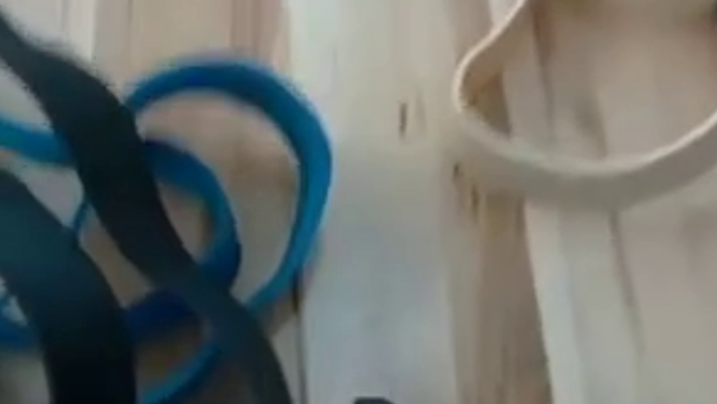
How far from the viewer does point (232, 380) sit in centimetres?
14.4

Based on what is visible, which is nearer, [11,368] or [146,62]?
[11,368]

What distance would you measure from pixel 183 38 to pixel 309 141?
0.045m

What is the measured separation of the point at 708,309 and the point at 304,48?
96mm

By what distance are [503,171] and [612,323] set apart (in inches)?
1.37

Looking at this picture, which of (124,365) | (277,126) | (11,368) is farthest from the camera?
(277,126)

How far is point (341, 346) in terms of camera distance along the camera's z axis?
0.150 m

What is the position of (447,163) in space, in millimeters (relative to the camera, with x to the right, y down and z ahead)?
(17, -7, 169)

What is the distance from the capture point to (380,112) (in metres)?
0.173

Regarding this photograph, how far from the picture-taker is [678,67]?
18.2 cm

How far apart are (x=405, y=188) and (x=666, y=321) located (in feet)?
0.178

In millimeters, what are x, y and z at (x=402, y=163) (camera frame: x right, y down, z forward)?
(8, -7, 168)

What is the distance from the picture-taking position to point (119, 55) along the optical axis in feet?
0.575

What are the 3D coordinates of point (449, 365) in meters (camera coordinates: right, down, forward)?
(0.016, 0.030, 0.150)

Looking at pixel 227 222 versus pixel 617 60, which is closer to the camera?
pixel 227 222

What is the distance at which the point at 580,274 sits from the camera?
160 mm

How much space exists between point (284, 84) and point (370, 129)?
0.072ft

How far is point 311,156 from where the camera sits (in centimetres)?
15.4

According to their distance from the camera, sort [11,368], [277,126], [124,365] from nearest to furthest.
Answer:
1. [124,365]
2. [11,368]
3. [277,126]

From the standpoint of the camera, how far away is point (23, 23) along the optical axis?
17.8 cm

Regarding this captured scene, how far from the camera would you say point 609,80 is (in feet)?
0.590

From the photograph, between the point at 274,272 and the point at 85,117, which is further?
the point at 274,272

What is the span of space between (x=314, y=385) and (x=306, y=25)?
8.1 centimetres
